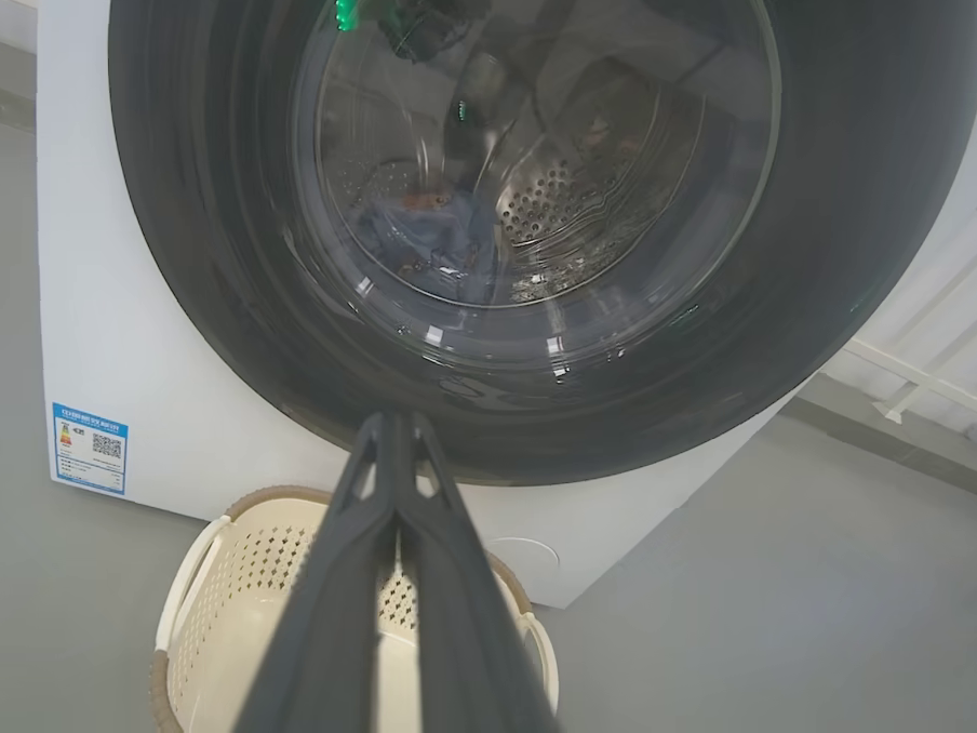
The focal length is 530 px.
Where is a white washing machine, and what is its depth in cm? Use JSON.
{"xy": [634, 258], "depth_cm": 38.8}
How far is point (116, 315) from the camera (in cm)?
39.4
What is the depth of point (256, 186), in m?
0.322
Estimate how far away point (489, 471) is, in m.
0.405
